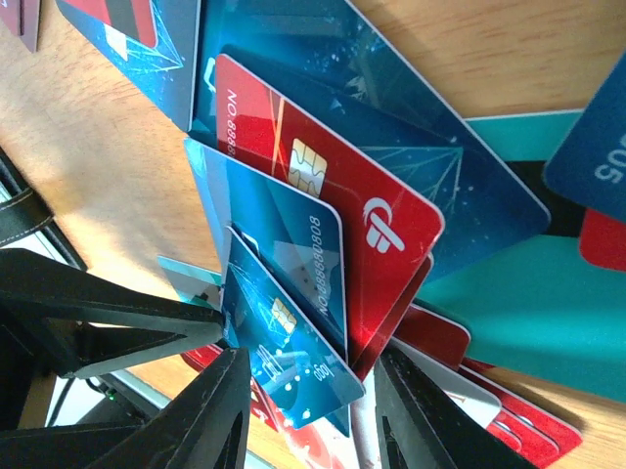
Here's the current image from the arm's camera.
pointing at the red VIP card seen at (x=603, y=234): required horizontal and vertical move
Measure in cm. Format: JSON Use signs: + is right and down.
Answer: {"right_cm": 3.9, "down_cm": -4.9}
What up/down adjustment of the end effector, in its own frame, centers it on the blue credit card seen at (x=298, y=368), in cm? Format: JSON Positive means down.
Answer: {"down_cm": 1.3}
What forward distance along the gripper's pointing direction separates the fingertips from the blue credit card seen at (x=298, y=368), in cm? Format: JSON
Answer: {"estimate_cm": 1.3}
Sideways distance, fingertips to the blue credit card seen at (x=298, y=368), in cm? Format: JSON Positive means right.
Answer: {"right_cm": -0.4}
